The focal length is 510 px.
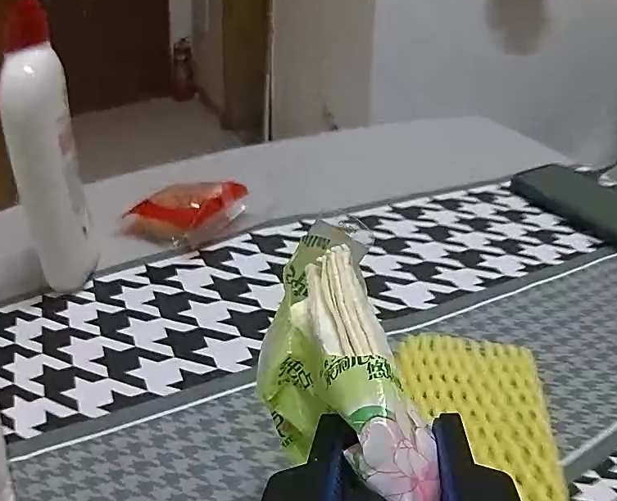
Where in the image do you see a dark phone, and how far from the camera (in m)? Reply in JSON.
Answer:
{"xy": [614, 216], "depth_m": 0.342}

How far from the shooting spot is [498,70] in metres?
1.463

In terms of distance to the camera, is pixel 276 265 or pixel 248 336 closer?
pixel 248 336

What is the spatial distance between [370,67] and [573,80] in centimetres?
85.0

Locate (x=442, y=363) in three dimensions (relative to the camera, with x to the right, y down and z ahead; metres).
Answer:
(0.058, 0.050, 0.213)

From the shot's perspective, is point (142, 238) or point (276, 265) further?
point (142, 238)

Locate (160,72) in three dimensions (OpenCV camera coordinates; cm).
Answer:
(-115.5, -135.5, 356.9)

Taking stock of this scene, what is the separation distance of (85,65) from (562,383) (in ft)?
12.598

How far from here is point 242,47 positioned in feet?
8.529

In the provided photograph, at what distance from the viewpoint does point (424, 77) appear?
1381 mm

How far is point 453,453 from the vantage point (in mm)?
95

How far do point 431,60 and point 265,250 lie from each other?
1.228m

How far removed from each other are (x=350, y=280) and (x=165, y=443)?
12.8 cm

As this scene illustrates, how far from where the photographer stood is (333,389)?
109 mm

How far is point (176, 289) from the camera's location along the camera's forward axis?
0.961 feet

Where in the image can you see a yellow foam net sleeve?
(487, 392)

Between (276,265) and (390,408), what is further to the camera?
(276,265)

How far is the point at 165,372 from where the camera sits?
237mm

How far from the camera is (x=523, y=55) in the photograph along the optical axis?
146.3cm

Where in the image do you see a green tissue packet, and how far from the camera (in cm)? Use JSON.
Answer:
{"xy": [331, 338], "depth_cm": 11.5}

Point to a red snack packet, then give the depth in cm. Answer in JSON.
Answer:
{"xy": [187, 207], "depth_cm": 33.1}

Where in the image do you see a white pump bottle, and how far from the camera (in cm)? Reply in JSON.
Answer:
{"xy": [43, 155], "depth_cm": 25.2}
